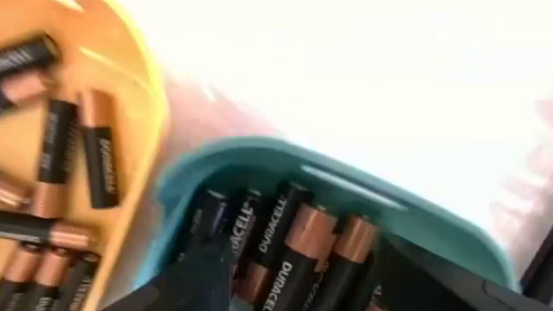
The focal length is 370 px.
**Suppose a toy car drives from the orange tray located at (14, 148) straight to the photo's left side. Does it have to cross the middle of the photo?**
no

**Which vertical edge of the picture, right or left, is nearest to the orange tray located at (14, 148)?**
left

